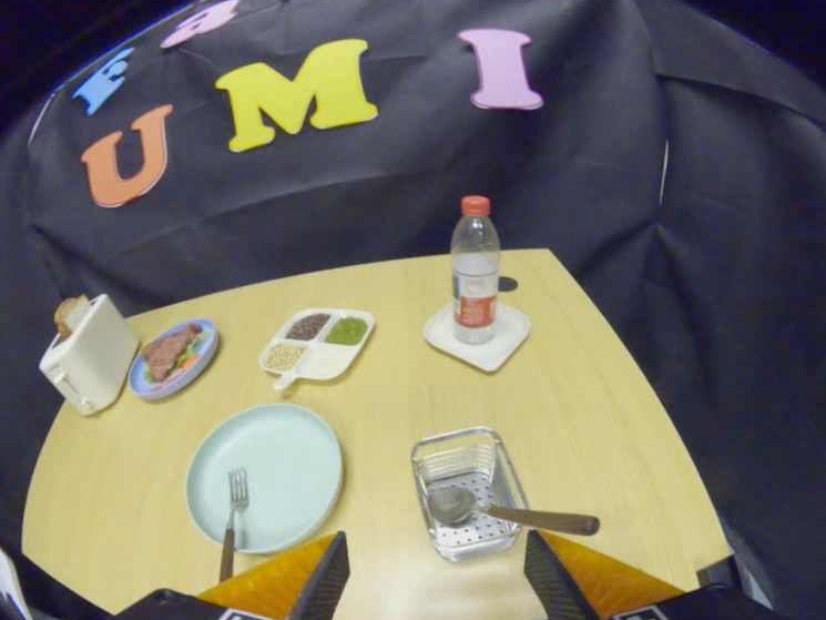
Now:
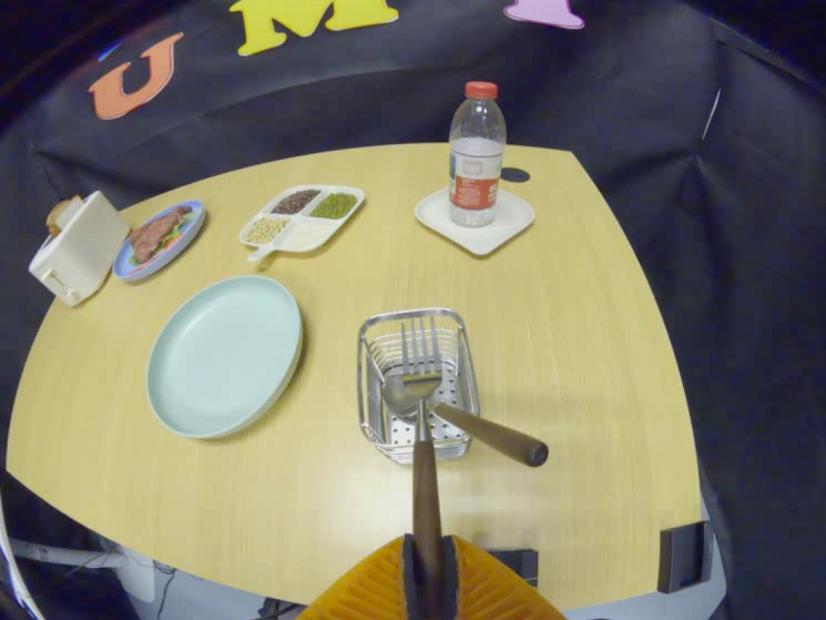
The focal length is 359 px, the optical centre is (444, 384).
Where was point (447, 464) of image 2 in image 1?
[496, 555]
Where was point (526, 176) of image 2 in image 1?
[514, 284]
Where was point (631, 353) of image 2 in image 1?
[637, 435]
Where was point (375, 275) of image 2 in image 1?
[399, 398]
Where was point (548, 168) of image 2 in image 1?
[530, 269]
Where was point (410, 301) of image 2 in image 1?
[435, 419]
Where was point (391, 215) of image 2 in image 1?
[403, 339]
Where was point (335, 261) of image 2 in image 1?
[358, 386]
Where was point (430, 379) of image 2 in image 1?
[469, 489]
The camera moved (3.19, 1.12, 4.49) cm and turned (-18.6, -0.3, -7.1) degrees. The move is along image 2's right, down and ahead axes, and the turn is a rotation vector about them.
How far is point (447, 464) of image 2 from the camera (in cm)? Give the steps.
Same point in image 1: (496, 555)
Lens distortion: too large to triangulate
Estimated depth ≈ 29.9 cm
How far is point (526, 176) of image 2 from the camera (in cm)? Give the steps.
Same point in image 1: (514, 284)
Lens distortion: too large to triangulate
Estimated depth ≈ 48.1 cm
